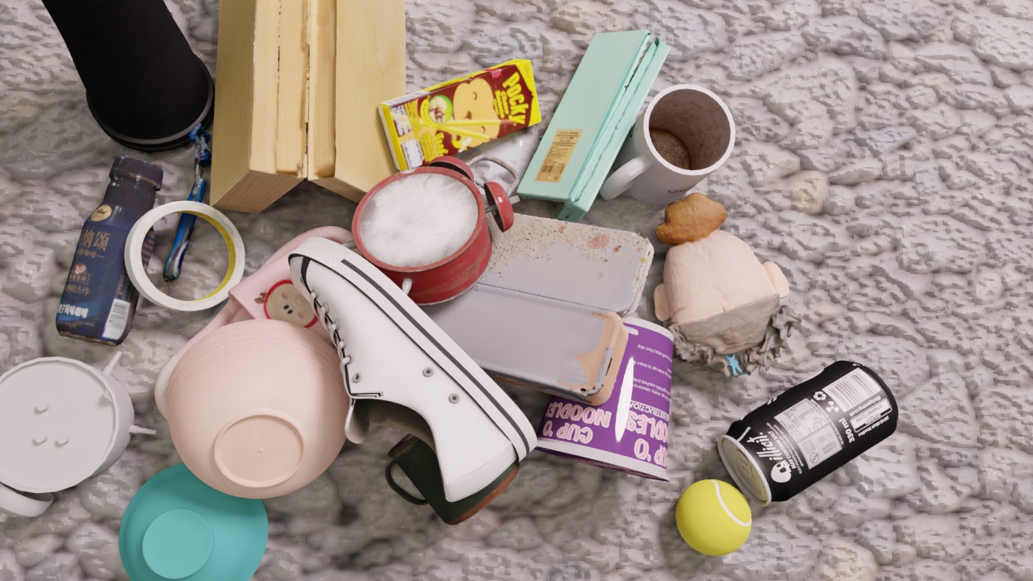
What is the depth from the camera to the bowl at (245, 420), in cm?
58.7
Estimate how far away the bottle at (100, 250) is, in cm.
63.2
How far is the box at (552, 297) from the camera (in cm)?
63.3
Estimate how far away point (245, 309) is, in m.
0.611
